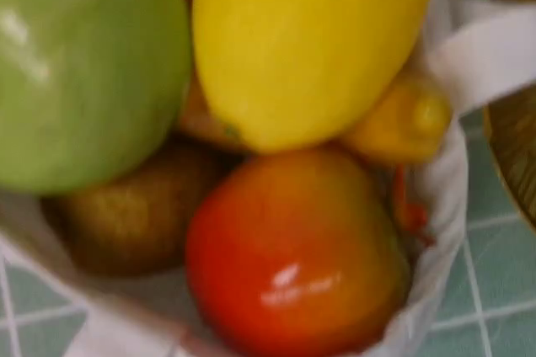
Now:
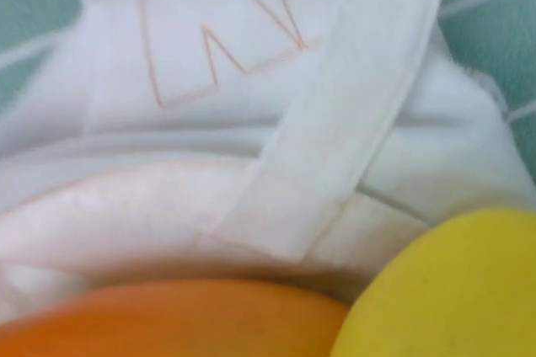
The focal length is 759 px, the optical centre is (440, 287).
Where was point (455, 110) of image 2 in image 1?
out of view
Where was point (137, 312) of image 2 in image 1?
out of view
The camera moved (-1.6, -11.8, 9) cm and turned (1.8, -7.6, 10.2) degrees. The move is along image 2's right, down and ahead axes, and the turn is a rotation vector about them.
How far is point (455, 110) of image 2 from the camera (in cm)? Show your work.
Same point in image 1: out of view, so can't triangulate
Depth by eye ≈ 21.0 cm
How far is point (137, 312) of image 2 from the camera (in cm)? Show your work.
Same point in image 1: out of view, so can't triangulate
Depth by eye ≈ 16.8 cm
